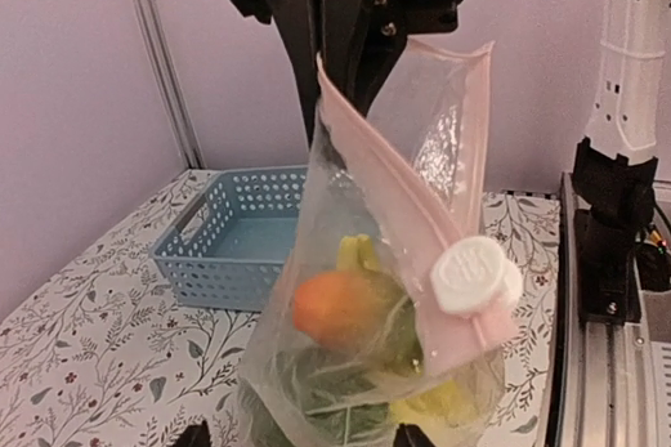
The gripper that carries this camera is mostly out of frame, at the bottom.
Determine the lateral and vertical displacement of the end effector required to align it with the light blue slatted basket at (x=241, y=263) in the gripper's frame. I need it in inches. 2.4 inches left, then 5.5 inches down
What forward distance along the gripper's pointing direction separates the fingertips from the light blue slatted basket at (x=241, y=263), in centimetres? roughly 31.7 centimetres
